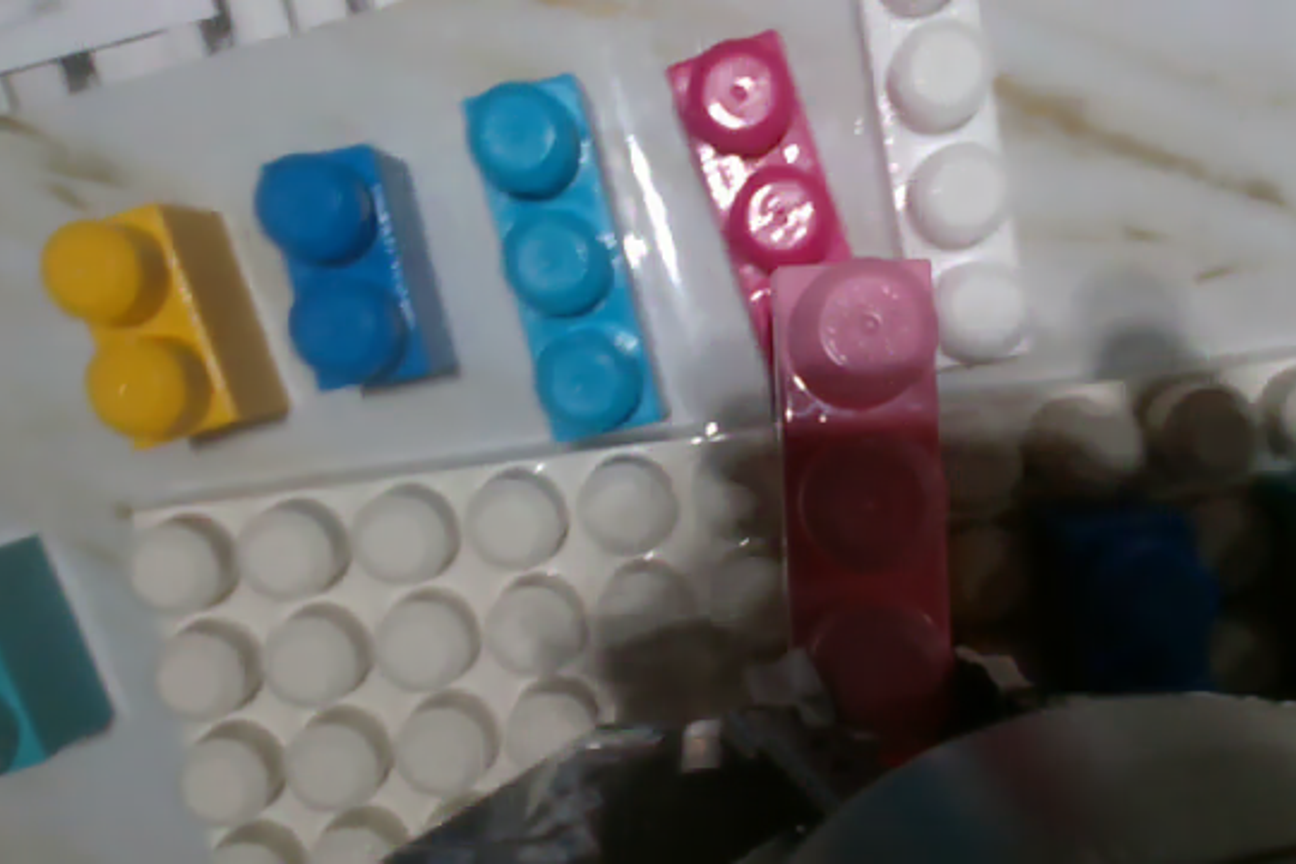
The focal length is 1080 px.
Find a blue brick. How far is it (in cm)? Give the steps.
Position in the image: (531, 130)
Opposite edges: (517, 83), (605, 429)
Apparent size = √((605 - 517)² + (429 - 83)²) = 357 px
Physical size ≈ 8.8 cm
Depth = focal length · physical size / apparent size = 1080 · 8.8 / 357 = 26.6 cm
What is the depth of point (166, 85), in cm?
32.5
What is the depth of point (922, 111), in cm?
28.7
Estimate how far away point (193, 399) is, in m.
0.288
